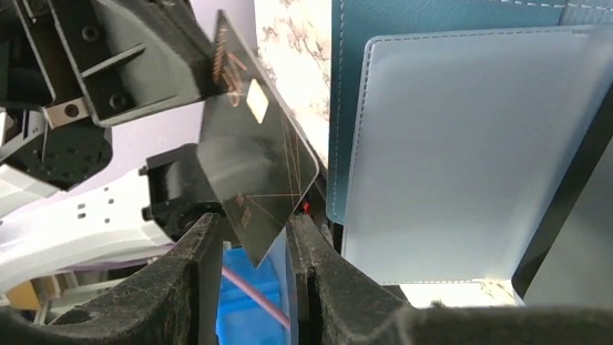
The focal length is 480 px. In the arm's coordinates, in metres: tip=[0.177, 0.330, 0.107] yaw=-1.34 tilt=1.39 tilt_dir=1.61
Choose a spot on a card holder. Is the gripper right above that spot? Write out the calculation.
Card holder: pixel (480, 99)
Spot straight below the gripper: (383, 203)
Gap right in the image ≈ 0.004 m
Gap up in the image ≈ 0.040 m
Image right, in the arm's axes = (cos(yaw), sin(yaw)) = (cos(-1.34), sin(-1.34)) = (0.229, -0.973)
Image up, in the arm's axes = (-sin(yaw), cos(yaw)) = (0.973, 0.229)
Move = gap right * image right + gap up * image up = 0.004 * (0.229, -0.973) + 0.040 * (0.973, 0.229) = (0.040, 0.005) m
New position = tip + move = (0.177, 0.330) + (0.040, 0.005) = (0.217, 0.335) m
Distance to move = sqrt(0.040^2 + 0.005^2) = 0.040 m
Lined up (within 0.02 m)? 0.040 >= 0.02, so no
